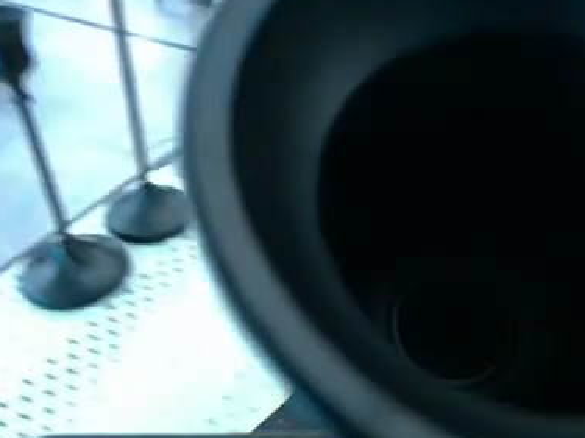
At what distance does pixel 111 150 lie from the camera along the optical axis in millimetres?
2436

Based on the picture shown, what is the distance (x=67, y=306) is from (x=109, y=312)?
0.028m

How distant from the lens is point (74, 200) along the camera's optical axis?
212.3cm

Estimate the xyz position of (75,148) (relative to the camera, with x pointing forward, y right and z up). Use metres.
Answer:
(2.439, -0.976, 0.316)

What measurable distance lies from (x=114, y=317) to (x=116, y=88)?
287.0cm

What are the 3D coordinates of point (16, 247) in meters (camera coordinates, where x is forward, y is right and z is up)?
(1.892, -0.965, -0.103)

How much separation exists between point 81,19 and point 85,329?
12.513ft

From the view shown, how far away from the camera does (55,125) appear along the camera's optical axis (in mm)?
2603

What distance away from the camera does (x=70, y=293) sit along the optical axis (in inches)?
13.74

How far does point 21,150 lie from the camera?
2418mm

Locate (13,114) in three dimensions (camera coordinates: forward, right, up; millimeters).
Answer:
(2684, -1368, 512)

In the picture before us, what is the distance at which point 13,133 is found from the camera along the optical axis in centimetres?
254.4

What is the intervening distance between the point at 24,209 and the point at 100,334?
77.34 inches

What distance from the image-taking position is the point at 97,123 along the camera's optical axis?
2.629 meters

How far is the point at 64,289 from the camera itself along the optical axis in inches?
13.80

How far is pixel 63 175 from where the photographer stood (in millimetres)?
2265
